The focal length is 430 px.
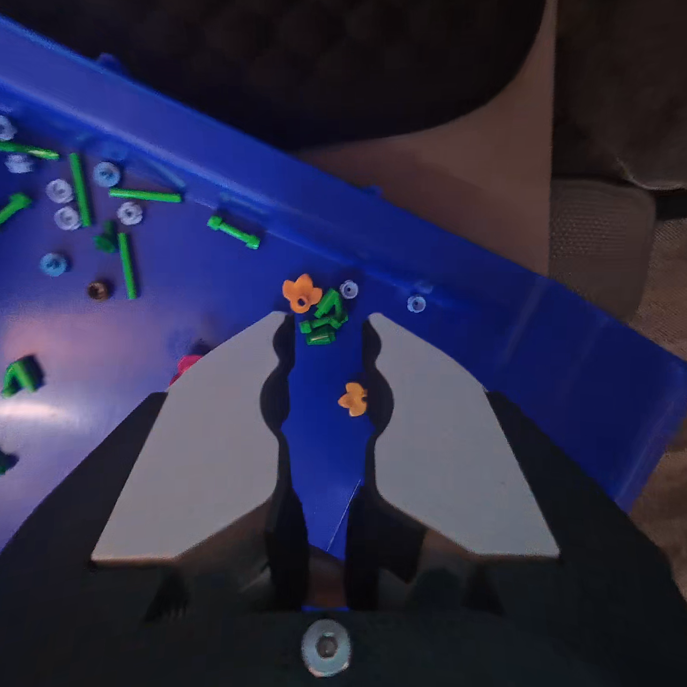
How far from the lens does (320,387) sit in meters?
0.182

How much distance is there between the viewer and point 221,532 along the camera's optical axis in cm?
6.4

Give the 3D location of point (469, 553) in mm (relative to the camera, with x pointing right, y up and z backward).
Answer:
(18, -31, -63)

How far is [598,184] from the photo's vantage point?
246mm

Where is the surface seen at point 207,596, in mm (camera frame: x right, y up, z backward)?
(-18, -34, -56)

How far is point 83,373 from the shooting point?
16.4 centimetres

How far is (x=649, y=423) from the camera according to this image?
0.325 feet

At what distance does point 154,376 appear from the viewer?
0.169 m

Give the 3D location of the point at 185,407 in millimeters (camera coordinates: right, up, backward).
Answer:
(-33, -13, -89)

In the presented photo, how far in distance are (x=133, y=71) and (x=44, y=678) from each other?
149 millimetres

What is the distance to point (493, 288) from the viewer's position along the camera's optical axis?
136 mm

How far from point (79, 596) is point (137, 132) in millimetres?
102

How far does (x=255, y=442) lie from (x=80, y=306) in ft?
0.381

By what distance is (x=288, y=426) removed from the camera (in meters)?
0.184

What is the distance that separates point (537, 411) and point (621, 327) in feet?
0.101

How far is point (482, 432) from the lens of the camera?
0.275ft
